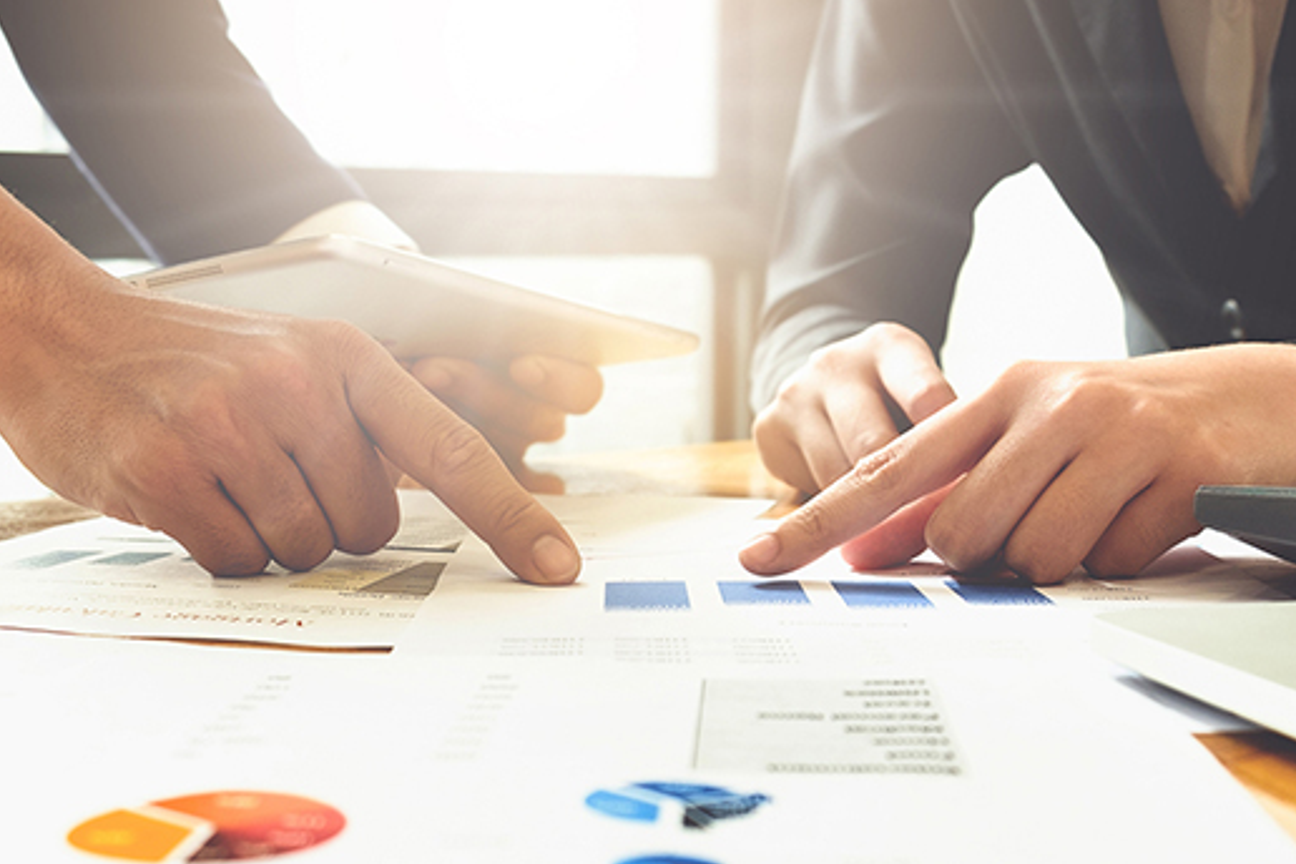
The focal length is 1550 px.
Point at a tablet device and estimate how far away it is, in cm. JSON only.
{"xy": [418, 302], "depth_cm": 59.8}
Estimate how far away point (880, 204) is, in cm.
83.5
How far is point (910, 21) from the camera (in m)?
0.86
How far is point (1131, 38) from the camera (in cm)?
72.1
